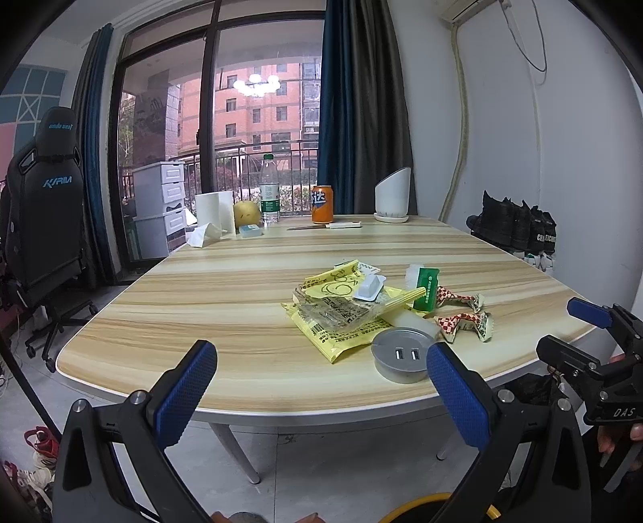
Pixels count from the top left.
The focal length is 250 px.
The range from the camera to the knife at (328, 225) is 66.4 centimeters.
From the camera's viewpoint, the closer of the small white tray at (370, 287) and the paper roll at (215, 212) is the small white tray.
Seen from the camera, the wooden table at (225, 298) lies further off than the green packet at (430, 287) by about 5.4 centimeters.
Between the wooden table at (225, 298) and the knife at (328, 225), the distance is 42.5 centimeters.
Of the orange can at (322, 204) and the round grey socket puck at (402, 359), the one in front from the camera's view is the round grey socket puck.
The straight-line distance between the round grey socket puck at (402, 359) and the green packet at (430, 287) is 10.7 centimeters.
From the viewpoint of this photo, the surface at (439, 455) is 47.0 centimeters away.
